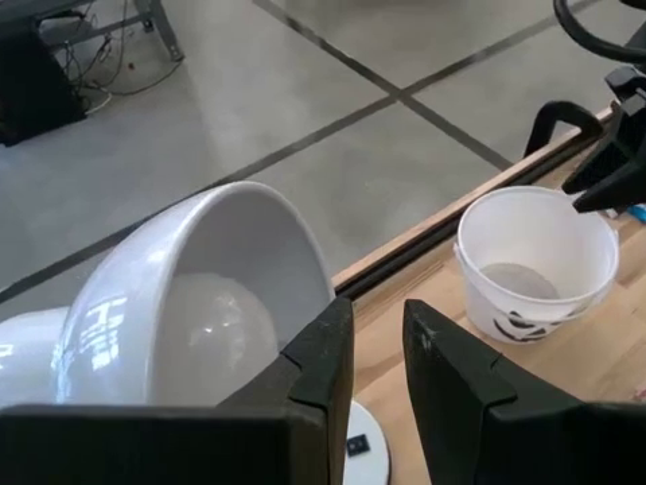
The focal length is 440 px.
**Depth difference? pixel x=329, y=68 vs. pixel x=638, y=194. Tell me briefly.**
About 2.35 meters further away.

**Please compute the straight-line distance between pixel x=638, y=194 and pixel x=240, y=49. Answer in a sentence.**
They're about 3.05 meters apart.

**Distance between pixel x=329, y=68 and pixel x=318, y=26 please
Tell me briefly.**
Somewhere around 0.59 meters.

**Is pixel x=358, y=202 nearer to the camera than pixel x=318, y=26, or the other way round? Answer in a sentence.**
Pixel x=358, y=202 sits closer.

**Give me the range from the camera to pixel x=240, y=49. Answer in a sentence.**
I'd estimate 2.97 meters.

